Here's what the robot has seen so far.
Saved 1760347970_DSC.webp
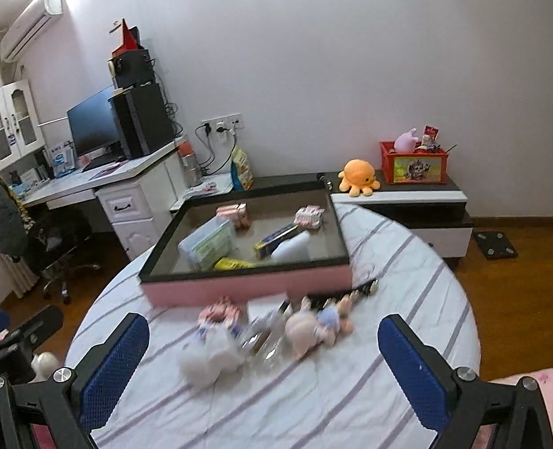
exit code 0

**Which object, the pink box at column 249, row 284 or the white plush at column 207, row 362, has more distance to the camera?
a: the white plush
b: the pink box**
b: the pink box

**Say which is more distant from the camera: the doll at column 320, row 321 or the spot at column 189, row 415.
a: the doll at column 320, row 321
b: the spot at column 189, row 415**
a: the doll at column 320, row 321

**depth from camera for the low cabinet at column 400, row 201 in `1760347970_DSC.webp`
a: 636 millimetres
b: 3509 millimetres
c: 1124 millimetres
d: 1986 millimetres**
c: 1124 millimetres

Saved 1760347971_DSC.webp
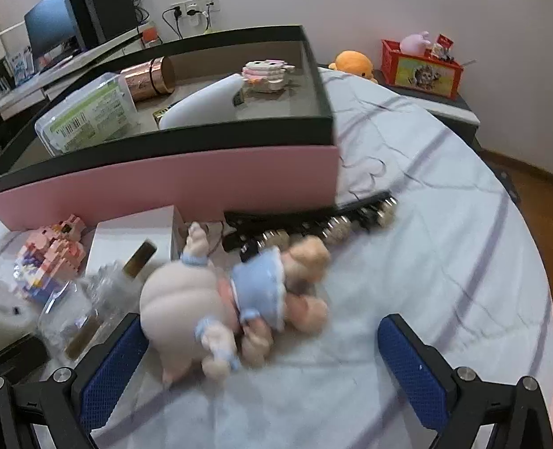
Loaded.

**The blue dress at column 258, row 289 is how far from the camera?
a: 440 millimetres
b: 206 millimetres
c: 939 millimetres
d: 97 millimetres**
d: 97 millimetres

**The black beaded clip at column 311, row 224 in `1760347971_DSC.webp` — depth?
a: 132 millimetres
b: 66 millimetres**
a: 132 millimetres

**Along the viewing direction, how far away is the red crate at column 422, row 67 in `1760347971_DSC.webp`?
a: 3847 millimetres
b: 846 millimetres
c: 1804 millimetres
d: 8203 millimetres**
b: 846 millimetres

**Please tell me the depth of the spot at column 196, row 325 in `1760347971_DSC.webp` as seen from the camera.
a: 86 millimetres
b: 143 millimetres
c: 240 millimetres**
a: 86 millimetres

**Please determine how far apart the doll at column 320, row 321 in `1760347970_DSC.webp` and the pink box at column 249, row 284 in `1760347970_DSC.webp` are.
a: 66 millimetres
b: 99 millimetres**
b: 99 millimetres

